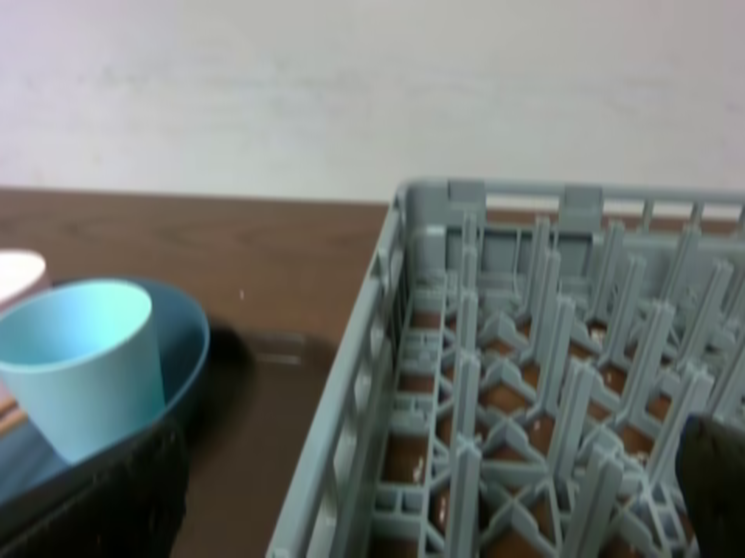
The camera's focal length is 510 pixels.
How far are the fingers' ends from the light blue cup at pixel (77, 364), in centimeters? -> 20.2
